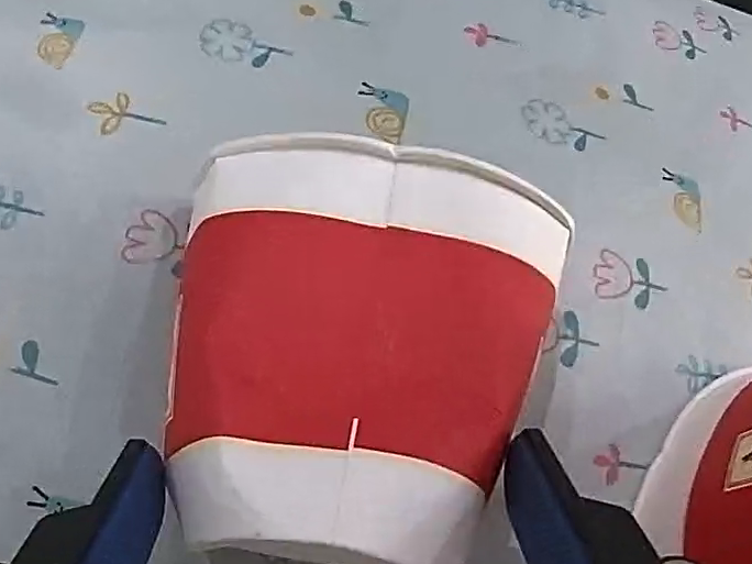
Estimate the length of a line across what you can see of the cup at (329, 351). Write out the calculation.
Physical span ≈ 6.7 cm
Edge pixels: (176, 321), (526, 391)
Span in pixels = √((526 − 176)² + (391 − 321)²) = 357 px
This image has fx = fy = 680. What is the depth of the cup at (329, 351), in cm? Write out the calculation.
Distance from the camera = focal length × physical span ÷ span in pixels = 680 × 6.7 ÷ 357 = 12.8 cm
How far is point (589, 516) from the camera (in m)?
0.090
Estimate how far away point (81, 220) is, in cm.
15.8
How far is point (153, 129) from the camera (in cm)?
17.1
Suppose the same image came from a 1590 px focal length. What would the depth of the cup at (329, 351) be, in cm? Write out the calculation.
Distance from the camera = focal length × physical span ÷ span in pixels = 1590 × 6.7 ÷ 357 = 29.8 cm
